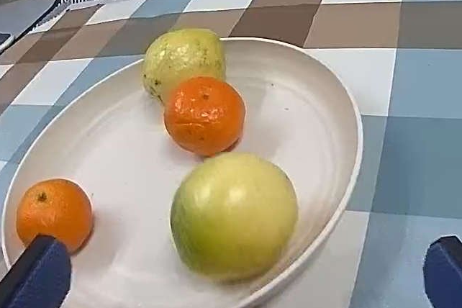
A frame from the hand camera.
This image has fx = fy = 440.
(1) How wide do my fingers need to spread to hold the large green-yellow fruit @ (232, 217)?
(A) 37 millimetres (B) 55 millimetres
Solution: (B) 55 millimetres
(2) What is the direct line distance between the orange @ (52, 214) and the yellow-green fruit @ (183, 62)?
(A) 121 millimetres (B) 77 millimetres (C) 188 millimetres (D) 293 millimetres
Solution: (A) 121 millimetres
(3) How far is the yellow-green fruit @ (183, 62) from me, looking through this camera?
(A) 270 millimetres (B) 66 millimetres (C) 134 millimetres (D) 545 millimetres
Solution: (A) 270 millimetres
(4) I'm wondering how far the large green-yellow fruit @ (232, 217) is from the cream plate @ (111, 140).
(A) 159 millimetres (B) 97 millimetres (C) 59 millimetres
Solution: (A) 159 millimetres
(5) Tell me: the cream plate @ (111, 140) or the orange @ (52, 214), which is nearer the camera?
(A) the cream plate (B) the orange
Solution: (B) the orange
